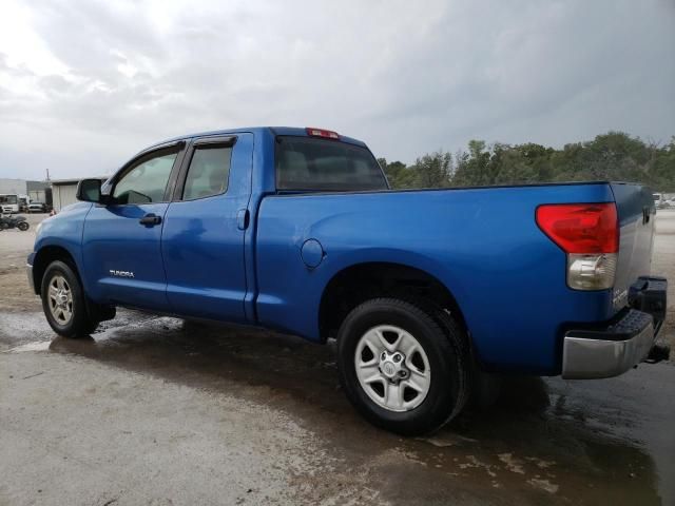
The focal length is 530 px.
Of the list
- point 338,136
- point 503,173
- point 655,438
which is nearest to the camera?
point 655,438

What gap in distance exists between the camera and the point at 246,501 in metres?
2.40

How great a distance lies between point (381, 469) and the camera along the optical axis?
2656 mm

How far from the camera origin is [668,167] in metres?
35.3

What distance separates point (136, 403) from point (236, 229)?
1.33 meters

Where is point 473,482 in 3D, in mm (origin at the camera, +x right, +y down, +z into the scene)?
(651, 1102, 2547)

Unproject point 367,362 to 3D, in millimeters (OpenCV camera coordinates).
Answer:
(176, 638, 3102)

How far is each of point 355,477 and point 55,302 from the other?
3.96 meters

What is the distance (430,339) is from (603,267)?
90 cm

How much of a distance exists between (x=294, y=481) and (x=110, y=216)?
3.03m

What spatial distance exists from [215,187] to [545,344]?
2.52 meters

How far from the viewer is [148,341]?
17.0ft

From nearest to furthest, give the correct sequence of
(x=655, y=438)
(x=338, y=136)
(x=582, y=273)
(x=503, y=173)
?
1. (x=582, y=273)
2. (x=655, y=438)
3. (x=338, y=136)
4. (x=503, y=173)

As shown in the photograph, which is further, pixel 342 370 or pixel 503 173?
pixel 503 173

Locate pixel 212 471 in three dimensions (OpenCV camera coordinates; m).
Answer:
(-0.62, 1.09, 2.64)

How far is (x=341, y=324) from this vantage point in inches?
134

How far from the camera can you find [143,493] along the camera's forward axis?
2459mm

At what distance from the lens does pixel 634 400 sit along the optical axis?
3.58 meters

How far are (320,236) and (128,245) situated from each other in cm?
203

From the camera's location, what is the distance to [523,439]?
119 inches

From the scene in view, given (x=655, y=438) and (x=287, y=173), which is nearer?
(x=655, y=438)

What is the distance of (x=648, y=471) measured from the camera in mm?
2629

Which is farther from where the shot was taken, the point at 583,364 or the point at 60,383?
the point at 60,383
